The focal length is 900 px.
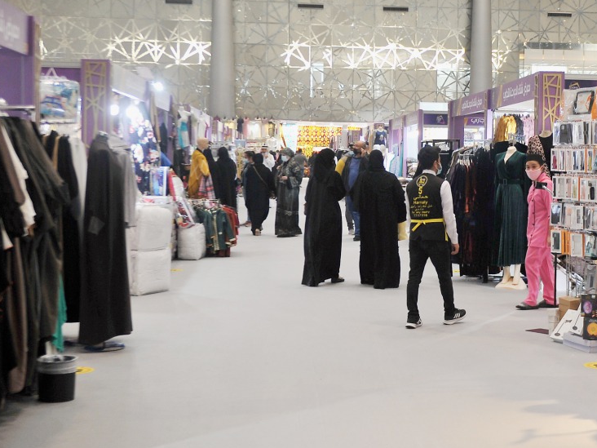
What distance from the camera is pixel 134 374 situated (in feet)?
18.4

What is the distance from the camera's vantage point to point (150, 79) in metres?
11.9

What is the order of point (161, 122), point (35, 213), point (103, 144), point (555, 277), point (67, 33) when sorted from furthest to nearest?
1. point (67, 33)
2. point (161, 122)
3. point (555, 277)
4. point (103, 144)
5. point (35, 213)

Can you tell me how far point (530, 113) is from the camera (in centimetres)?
1515

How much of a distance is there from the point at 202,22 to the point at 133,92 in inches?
653

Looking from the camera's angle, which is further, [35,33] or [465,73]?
[465,73]

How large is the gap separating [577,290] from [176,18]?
21169mm

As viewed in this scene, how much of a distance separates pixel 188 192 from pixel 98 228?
7333 millimetres

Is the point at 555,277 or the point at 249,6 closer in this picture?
the point at 555,277

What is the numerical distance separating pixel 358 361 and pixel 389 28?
22007 mm

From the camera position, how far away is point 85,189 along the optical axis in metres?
5.84

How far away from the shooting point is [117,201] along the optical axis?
19.6ft

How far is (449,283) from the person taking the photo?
712cm

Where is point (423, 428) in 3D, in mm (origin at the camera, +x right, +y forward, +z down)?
(624, 4459, 1015)

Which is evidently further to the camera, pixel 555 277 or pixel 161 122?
pixel 161 122

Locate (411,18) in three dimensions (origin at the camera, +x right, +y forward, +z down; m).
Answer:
(3.40, 26.66, -6.20)

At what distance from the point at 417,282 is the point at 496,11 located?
21.3m

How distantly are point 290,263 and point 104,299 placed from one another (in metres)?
5.51

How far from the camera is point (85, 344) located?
20.1 feet

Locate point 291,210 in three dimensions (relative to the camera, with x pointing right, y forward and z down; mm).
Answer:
(-113, 15178, -222)

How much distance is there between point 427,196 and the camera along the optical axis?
6.96 metres

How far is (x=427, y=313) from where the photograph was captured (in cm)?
779

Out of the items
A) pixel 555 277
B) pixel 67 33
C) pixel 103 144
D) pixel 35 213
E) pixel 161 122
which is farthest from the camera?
pixel 67 33
